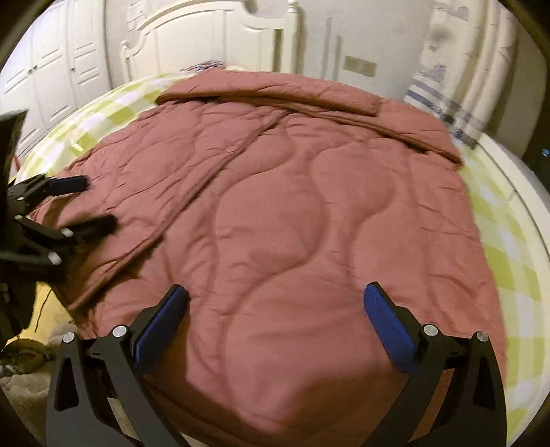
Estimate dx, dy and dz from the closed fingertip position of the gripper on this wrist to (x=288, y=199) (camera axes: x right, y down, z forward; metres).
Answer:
(0.006, -0.055, 0.017)

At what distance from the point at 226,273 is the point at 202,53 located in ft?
4.99

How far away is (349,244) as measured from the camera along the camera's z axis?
0.12m

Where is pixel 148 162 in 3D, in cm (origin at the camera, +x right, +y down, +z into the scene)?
(-13.6, -6.8, 18.9)

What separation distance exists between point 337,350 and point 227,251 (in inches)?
3.03

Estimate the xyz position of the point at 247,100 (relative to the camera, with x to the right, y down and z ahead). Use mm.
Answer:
(-44, -186, 275)

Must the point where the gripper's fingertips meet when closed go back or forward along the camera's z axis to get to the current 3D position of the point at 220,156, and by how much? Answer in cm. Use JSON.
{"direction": "forward", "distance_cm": 5.5}

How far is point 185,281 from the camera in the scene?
4.21 inches

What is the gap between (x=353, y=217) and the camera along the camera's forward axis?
13.8cm

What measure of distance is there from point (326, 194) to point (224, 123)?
166 mm

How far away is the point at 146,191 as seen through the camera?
158 mm

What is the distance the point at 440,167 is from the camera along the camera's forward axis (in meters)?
0.19

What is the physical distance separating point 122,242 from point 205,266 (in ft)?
0.24

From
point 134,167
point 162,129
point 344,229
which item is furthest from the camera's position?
point 162,129

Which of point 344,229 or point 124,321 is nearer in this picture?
point 124,321

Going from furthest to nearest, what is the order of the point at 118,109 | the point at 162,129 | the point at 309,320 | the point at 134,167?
the point at 118,109 → the point at 162,129 → the point at 134,167 → the point at 309,320

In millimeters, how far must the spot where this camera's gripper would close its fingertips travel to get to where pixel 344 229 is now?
54

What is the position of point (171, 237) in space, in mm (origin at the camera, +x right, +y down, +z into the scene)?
(-69, 7, 126)

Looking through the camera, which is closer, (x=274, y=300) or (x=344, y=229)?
(x=274, y=300)

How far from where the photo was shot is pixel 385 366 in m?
0.08

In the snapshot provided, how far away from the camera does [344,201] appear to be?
0.15m

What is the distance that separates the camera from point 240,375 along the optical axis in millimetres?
77

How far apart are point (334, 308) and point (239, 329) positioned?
4.7 centimetres

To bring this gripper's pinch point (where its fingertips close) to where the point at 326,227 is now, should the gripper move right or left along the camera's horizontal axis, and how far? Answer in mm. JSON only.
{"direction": "right", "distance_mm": 30}

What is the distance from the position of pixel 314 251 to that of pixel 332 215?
0.03m

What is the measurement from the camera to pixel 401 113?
0.25m

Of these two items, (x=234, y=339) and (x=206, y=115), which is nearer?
(x=234, y=339)
